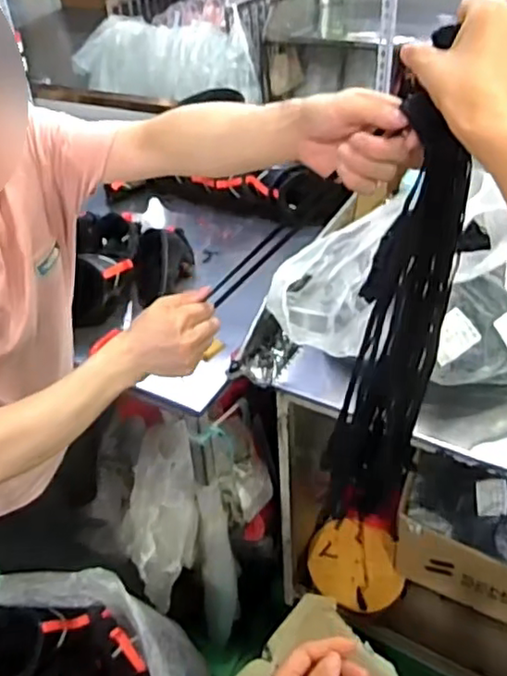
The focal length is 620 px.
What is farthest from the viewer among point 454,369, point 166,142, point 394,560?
point 394,560

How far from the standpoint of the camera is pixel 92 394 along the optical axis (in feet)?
2.112

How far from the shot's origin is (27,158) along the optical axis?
2.419ft

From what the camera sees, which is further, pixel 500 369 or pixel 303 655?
pixel 500 369

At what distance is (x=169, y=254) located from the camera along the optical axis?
1.248 meters

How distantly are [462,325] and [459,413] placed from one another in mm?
167

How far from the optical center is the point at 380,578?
1521 mm

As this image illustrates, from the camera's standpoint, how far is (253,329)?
3.575 ft

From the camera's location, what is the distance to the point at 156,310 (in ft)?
2.089

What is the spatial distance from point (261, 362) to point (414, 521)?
1.775ft

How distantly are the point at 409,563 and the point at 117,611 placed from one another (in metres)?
0.768

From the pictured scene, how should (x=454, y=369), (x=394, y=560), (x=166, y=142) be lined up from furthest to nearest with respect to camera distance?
1. (x=394, y=560)
2. (x=454, y=369)
3. (x=166, y=142)

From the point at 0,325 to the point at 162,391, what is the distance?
1.172ft

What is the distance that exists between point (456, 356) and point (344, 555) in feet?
2.545

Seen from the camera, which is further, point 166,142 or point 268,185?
point 268,185

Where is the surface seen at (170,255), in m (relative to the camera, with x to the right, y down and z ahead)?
(-0.169, -0.168, 1.258)

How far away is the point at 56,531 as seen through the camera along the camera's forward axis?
1.348 metres

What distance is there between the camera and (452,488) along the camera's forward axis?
4.543 ft

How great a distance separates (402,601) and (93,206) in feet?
4.143

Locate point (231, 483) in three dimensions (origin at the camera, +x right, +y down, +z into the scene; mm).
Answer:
(-44, 290, 1247)

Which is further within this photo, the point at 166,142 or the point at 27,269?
the point at 27,269

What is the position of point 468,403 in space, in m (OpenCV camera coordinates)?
(0.353, 0.108, 1.031)

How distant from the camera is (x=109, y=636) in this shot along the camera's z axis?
100.5 cm
